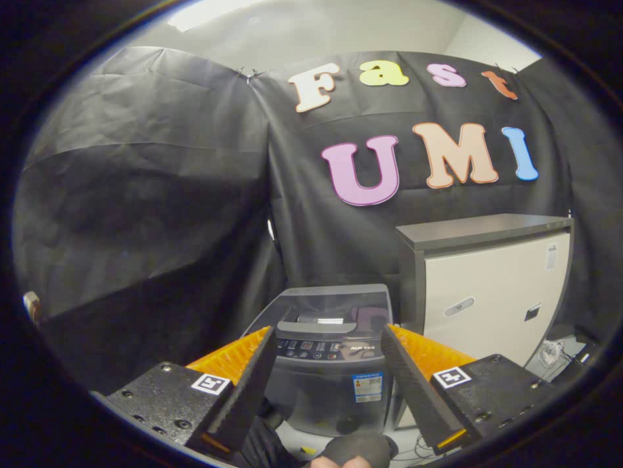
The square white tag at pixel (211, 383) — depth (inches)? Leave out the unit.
2.3
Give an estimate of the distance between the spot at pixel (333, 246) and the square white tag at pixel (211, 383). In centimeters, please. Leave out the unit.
83.9
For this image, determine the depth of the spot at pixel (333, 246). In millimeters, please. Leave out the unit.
888
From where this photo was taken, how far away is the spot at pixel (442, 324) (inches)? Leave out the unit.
11.2
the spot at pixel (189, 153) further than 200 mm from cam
Yes
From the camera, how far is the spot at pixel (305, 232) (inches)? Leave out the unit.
35.5
